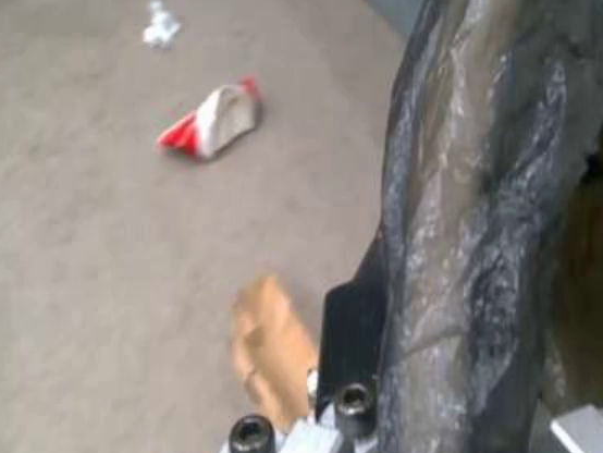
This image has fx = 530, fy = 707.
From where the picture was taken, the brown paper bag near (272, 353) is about 20.8 in away.
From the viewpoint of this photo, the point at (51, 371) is 23.4 in away.
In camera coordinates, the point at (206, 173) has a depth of 29.9 in.
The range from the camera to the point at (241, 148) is 30.8 in.
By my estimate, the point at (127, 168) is 31.1 in from the camera.
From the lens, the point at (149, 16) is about 42.1 in away.
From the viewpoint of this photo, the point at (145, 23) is 41.5 in away.
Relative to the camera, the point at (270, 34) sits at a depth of 38.1 in.
